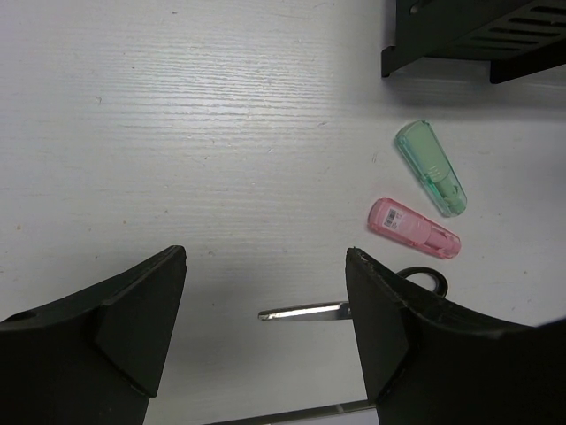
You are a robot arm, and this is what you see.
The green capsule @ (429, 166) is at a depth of 26.6 centimeters.
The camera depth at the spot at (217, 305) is 25.3 centimeters.
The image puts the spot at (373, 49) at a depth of 25.7 centimeters.
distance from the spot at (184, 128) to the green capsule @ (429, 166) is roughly 18.4 centimeters
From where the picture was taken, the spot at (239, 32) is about 23.4 centimeters away.
